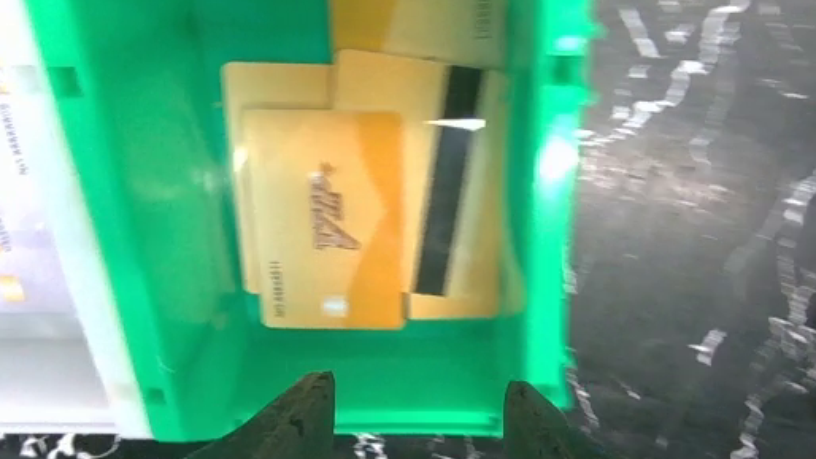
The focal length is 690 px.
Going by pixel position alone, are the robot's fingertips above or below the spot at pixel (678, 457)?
above
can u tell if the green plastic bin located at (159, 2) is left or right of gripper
left
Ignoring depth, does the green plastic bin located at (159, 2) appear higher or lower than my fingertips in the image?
higher
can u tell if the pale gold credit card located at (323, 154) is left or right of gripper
left
